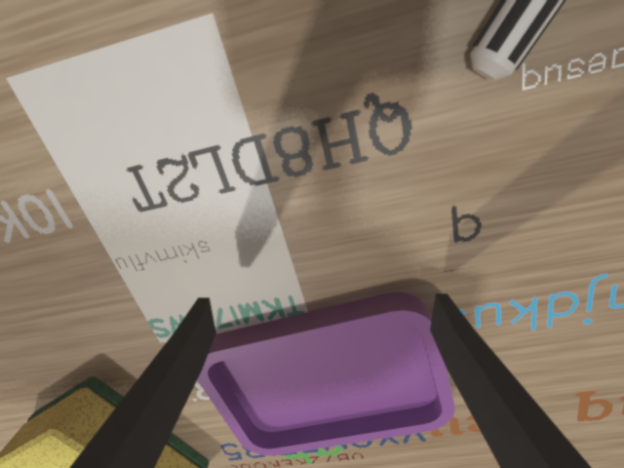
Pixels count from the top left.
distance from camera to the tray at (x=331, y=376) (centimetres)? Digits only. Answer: 17.2
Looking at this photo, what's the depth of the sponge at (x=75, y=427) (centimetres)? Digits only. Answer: 16.5
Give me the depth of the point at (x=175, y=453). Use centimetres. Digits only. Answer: 19.9
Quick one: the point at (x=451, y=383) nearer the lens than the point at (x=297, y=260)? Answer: No.
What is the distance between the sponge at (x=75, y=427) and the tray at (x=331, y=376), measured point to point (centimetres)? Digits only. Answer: 12.4
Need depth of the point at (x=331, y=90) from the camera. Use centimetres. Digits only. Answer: 11.5
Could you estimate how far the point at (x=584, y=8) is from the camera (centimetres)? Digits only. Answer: 10.2
